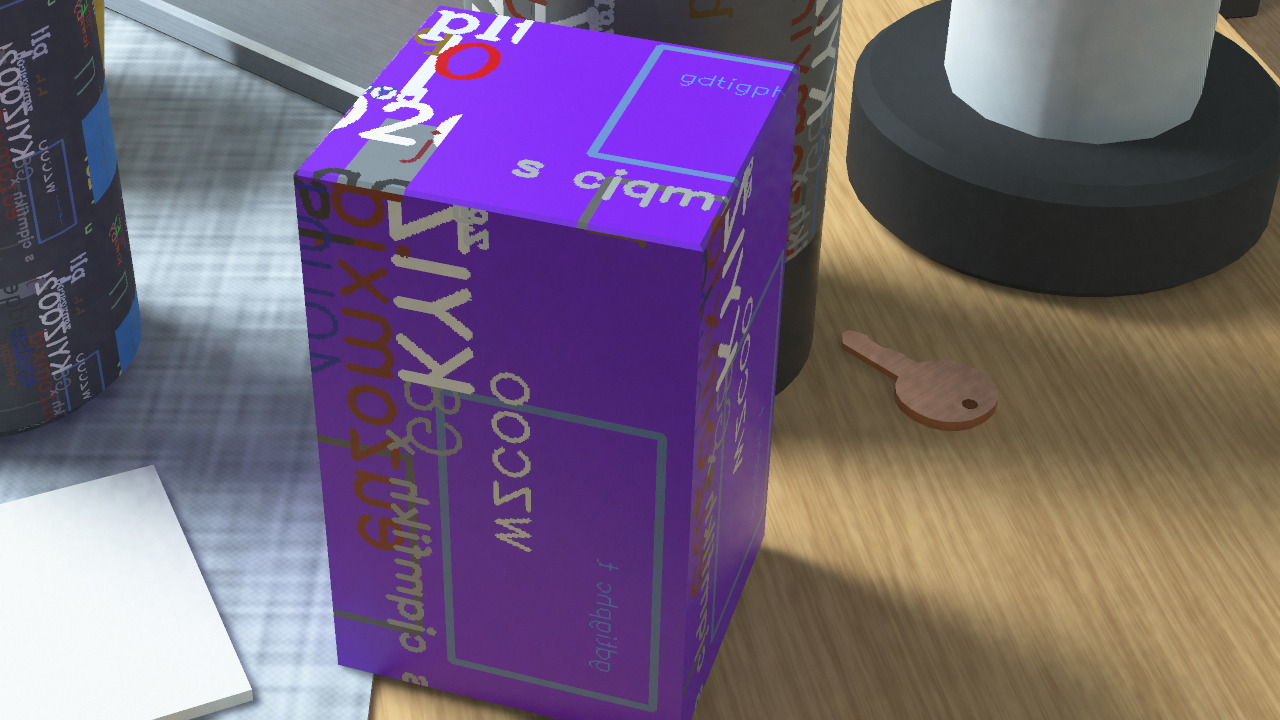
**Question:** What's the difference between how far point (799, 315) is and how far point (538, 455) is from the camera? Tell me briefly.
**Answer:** Just about 0.127 m.

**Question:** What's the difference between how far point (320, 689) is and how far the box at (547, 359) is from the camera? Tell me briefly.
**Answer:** Just about 0.060 m.

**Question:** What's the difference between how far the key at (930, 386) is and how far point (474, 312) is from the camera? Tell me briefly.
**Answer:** Just about 0.148 m.

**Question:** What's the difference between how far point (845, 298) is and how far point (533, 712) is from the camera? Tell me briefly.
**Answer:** Just about 0.127 m.

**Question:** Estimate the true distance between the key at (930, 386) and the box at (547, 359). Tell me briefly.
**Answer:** Somewhere around 0.172 m.

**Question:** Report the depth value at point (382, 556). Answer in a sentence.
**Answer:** The depth is 0.411 m.

